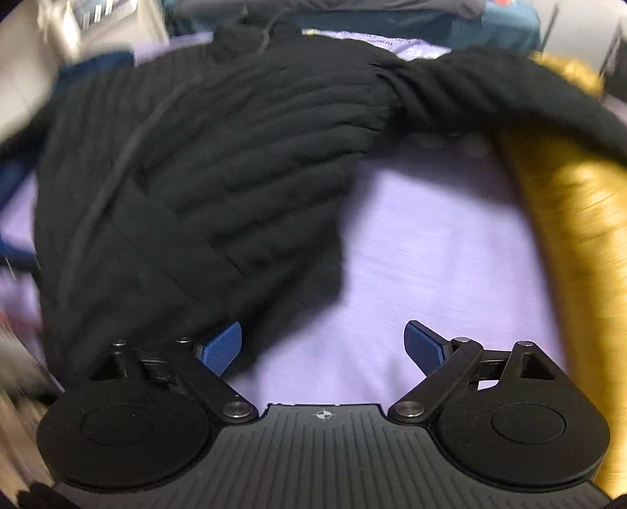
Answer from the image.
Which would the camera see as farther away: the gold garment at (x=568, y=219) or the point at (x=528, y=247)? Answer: The point at (x=528, y=247) is the farther one.
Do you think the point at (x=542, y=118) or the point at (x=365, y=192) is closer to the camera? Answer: It's the point at (x=542, y=118).
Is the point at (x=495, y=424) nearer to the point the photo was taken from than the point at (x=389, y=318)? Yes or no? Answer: Yes
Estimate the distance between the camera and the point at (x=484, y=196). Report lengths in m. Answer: Approximately 0.237m.
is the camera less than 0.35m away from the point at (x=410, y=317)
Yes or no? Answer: Yes
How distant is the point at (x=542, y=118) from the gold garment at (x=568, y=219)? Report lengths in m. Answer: approx 0.072m
